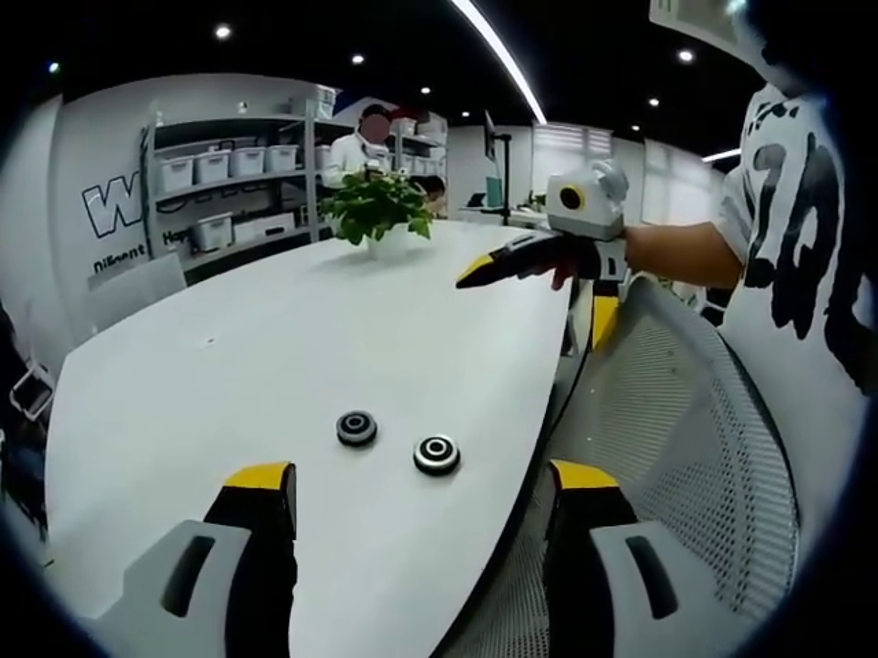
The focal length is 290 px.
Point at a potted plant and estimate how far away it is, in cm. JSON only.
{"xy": [379, 209], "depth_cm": 84.0}
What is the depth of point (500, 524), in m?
0.202
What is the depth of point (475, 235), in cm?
146.0
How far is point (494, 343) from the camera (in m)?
0.469
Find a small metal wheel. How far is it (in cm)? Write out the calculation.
Pixel: (436, 453)
Opposite edges: (414, 456), (460, 456)
Apparent span = 460 - 414 = 46 px
True span ≈ 4.2 cm
Depth = focal length × true span / apparent span = 290 × 4.2 / 46 = 26.5 cm
